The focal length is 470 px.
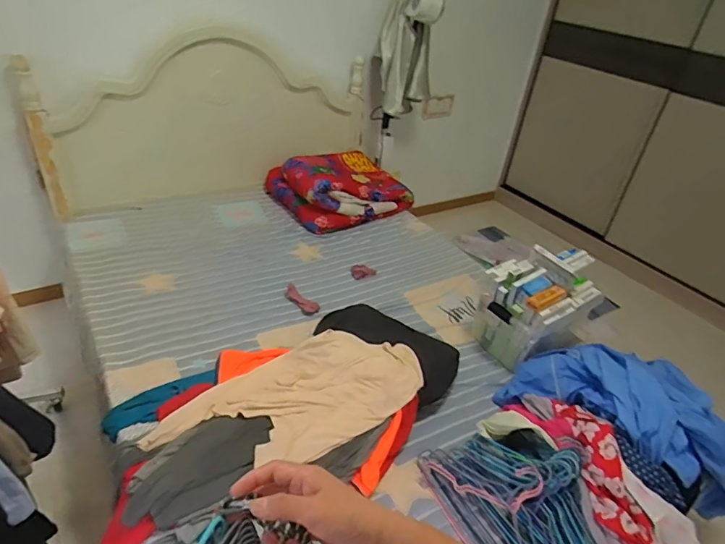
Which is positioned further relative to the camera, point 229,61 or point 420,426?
point 229,61

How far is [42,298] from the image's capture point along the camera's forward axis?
1.942 m

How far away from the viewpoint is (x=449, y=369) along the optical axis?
146.1 cm

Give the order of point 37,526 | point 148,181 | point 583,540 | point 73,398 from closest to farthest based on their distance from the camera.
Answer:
point 583,540
point 37,526
point 73,398
point 148,181

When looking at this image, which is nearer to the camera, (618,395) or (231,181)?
(618,395)

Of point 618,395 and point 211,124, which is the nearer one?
point 618,395

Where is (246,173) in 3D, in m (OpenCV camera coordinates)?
(-0.601, -0.511, 2.431)

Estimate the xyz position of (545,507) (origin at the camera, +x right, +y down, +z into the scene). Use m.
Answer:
(0.423, 0.543, 1.084)

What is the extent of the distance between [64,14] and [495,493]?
2.100 meters

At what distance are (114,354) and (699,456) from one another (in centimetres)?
166.5

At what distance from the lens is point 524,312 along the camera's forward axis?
1417mm

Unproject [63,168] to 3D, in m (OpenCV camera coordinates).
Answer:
(-1.204, -0.418, 1.891)

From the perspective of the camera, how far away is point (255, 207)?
2186 mm

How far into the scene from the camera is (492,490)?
114.6 cm

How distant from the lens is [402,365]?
4.351 feet

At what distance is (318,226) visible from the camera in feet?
6.739

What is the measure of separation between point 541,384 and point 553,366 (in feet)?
0.212

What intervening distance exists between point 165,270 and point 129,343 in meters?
0.358

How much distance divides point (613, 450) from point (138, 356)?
4.428 ft

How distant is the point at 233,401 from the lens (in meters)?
1.255

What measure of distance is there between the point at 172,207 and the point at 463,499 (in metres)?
1.718

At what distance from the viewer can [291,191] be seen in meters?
2.205

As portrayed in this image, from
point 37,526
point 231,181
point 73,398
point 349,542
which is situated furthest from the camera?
point 231,181
